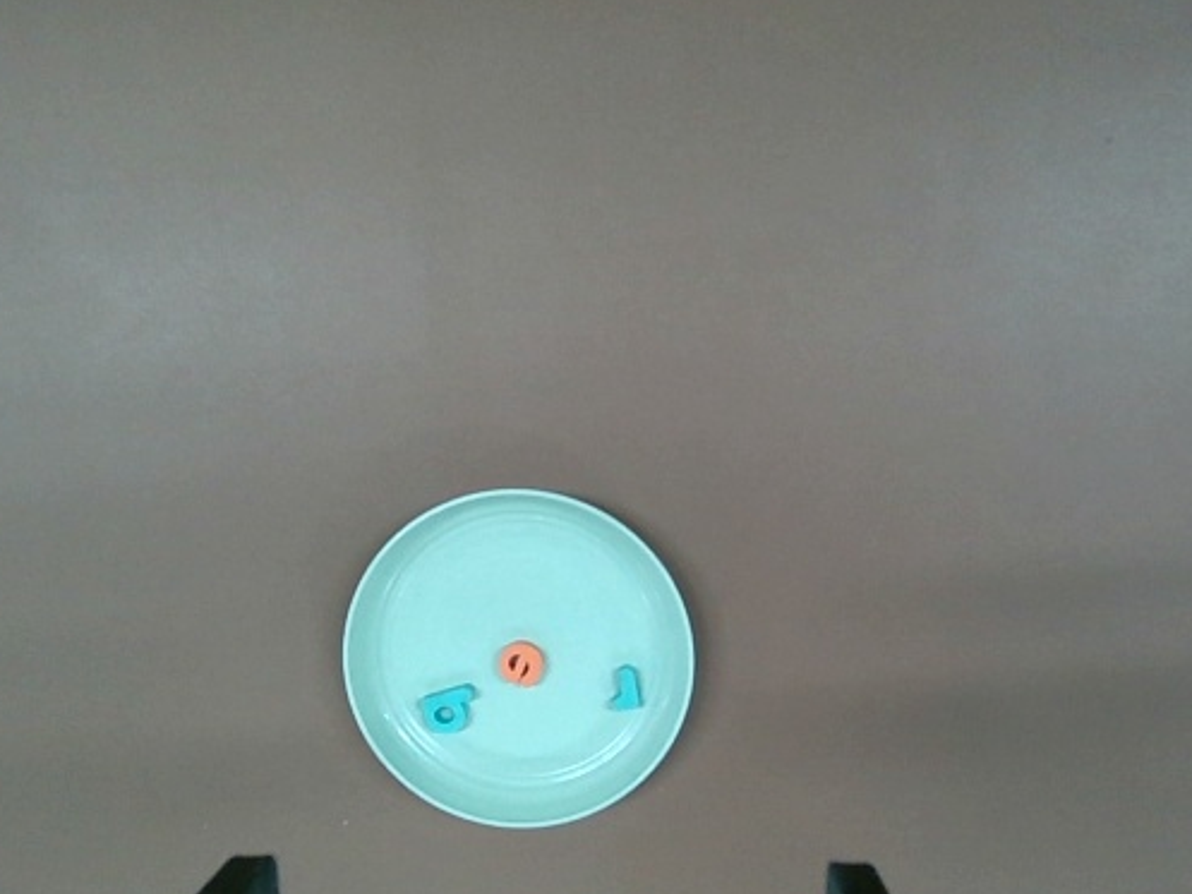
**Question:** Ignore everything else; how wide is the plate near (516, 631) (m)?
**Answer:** 0.199 meters

